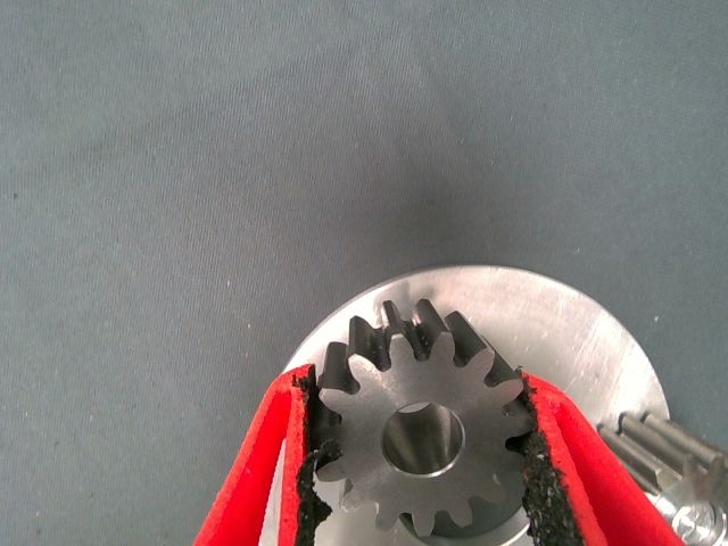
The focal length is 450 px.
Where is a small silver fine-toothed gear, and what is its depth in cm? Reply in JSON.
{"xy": [423, 395], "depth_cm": 8.0}
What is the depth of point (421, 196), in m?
0.143
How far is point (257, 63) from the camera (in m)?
0.133
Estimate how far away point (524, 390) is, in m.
0.083
